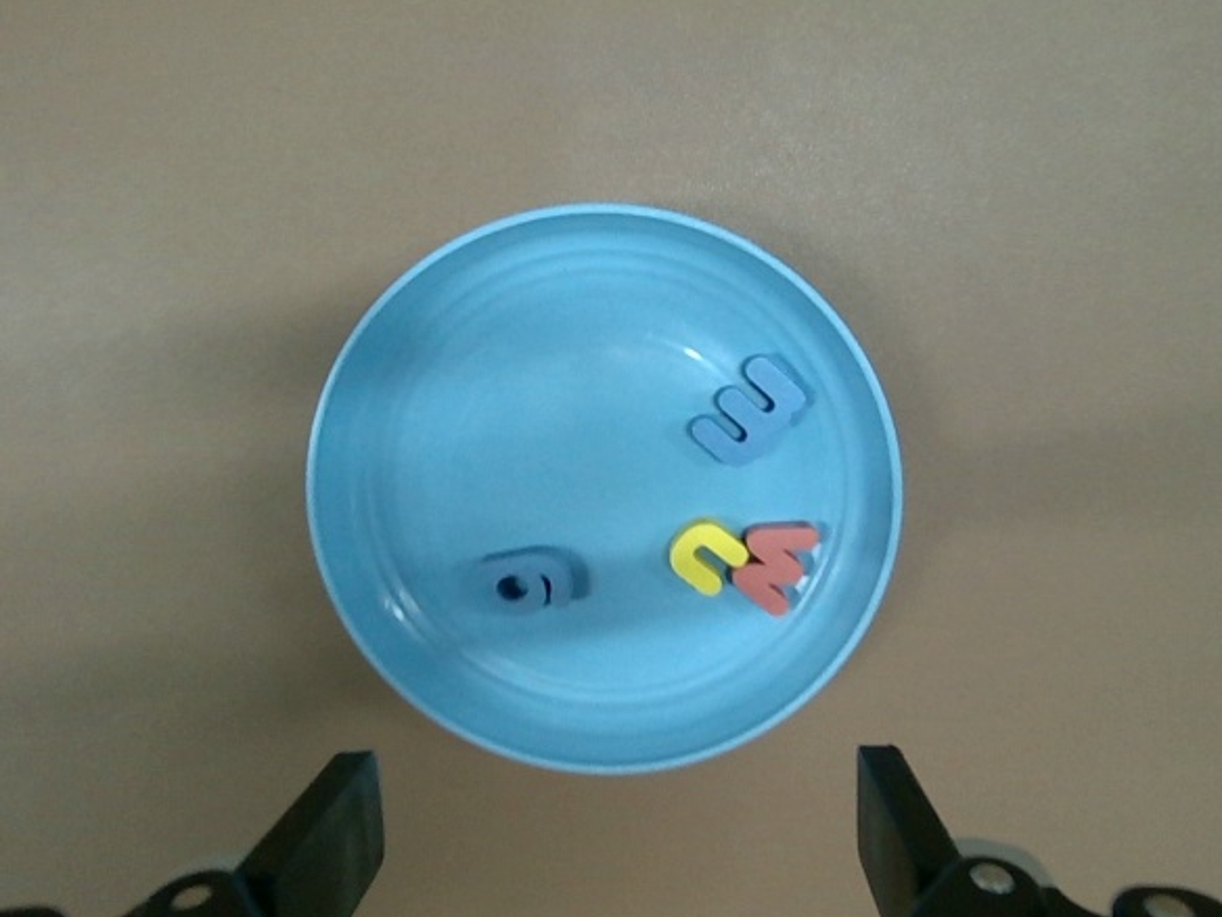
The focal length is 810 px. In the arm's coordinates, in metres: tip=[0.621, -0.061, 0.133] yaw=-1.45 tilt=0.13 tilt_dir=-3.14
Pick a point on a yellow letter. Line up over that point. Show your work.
Yellow letter: at (689, 551)
Going straight down, the gripper lands at: (645, 541)
Offset right in the picture: about 0.016 m
Offset up in the picture: about -0.002 m
Picture right, in the arm's axes = (cos(yaw), sin(yaw)) = (cos(-1.45), sin(-1.45)) = (0.121, -0.993)
Picture up, in the arm's axes = (-sin(yaw), cos(yaw)) = (0.993, 0.121)
Move = offset right * picture right + offset up * picture up = 0.016 * (0.121, -0.993) + (-0.002) * (0.993, 0.121) = (0.000, -0.016) m
New position = tip + move = (0.621, -0.061) + (0.000, -0.016) = (0.621, -0.077) m
Length of the move = sqrt(0.000^2 + (-0.016)^2) = 0.016 m
Lined up before moving (within 0.02 m)? 0.016 < 0.02, so yes
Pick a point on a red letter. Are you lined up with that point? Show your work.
Red letter: at (775, 566)
Going straight down, the gripper lands at: (645, 541)
Offset right in the picture: about 0.045 m
Offset up in the picture: about -0.008 m
Picture right, in the arm's axes = (cos(yaw), sin(yaw)) = (cos(-1.45), sin(-1.45)) = (0.121, -0.993)
Picture up, in the arm's axes = (-sin(yaw), cos(yaw)) = (0.993, 0.121)
Move = offset right * picture right + offset up * picture up = 0.045 * (0.121, -0.993) + (-0.008) * (0.993, 0.121) = (-0.002, -0.046) m
New position = tip + move = (0.621, -0.061) + (-0.002, -0.046) = (0.619, -0.107) m
Length of the move = sqrt((-0.002)^2 + (-0.046)^2) = 0.046 m
Lined up (within 0.02 m)? 0.046 >= 0.02, so no
